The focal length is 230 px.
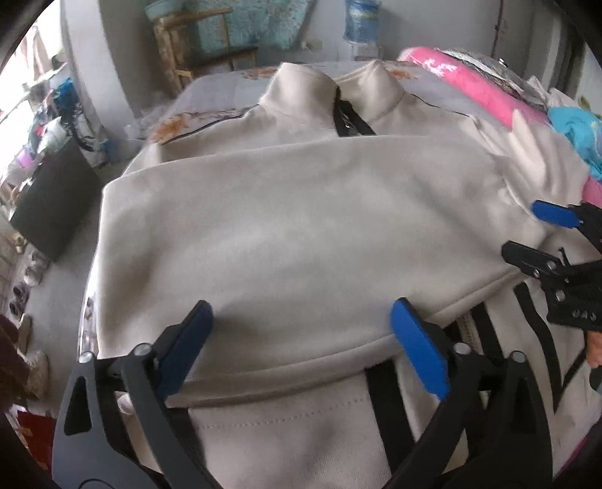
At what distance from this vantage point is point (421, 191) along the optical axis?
148 mm

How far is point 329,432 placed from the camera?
8.1 cm

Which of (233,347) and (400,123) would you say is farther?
(400,123)

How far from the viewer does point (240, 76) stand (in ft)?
1.216

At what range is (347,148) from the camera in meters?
0.174

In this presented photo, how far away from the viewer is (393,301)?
0.361 ft

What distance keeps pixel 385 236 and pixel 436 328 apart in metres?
0.066

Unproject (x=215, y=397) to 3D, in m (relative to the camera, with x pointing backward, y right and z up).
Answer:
(-0.089, -0.043, -0.077)

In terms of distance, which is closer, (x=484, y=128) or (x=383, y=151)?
(x=383, y=151)

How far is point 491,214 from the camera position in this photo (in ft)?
0.448

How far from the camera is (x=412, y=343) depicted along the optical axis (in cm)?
8.2

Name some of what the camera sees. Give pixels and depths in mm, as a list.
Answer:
- cream jacket (294, 225): 142 mm

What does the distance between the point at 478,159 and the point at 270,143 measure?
201mm

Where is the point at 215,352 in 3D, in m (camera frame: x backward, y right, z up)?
(-0.100, -0.044, -0.056)

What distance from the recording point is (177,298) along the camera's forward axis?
0.110 metres

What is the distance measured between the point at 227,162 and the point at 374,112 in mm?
168

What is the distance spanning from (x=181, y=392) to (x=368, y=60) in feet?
6.282

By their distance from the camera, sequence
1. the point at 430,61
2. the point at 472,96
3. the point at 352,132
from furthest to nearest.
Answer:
the point at 430,61, the point at 472,96, the point at 352,132
